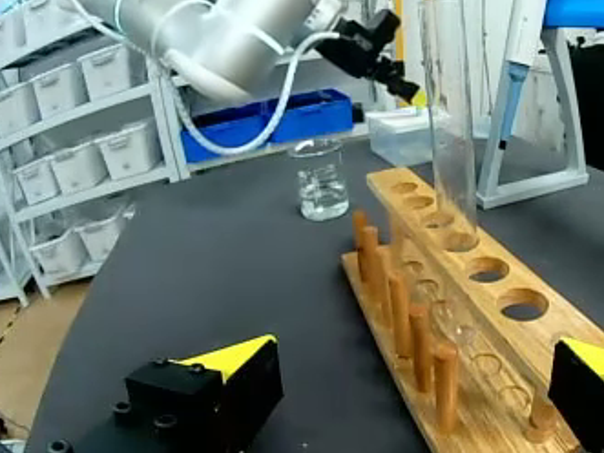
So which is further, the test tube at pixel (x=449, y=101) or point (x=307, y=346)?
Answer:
point (x=307, y=346)
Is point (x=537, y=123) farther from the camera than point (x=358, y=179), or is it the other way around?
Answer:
point (x=537, y=123)
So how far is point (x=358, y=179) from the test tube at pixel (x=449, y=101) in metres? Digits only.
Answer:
0.398
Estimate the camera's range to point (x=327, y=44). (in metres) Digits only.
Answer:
0.490
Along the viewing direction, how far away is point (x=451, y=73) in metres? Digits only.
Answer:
0.149
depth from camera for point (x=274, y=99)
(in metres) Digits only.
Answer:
2.273
